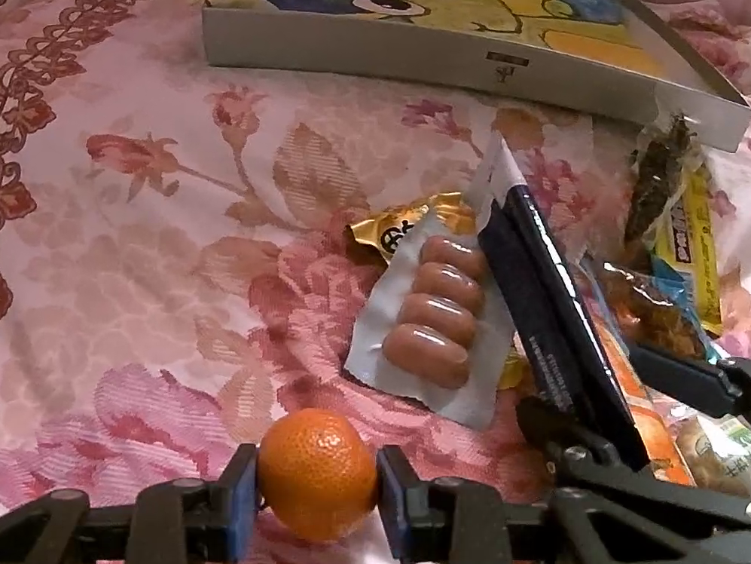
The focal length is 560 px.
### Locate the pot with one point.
No pot in view, so I can't say.

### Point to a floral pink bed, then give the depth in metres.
13,252, 0.22 m

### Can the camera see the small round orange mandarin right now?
yes

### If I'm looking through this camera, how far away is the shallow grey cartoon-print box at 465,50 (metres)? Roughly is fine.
around 0.27 m

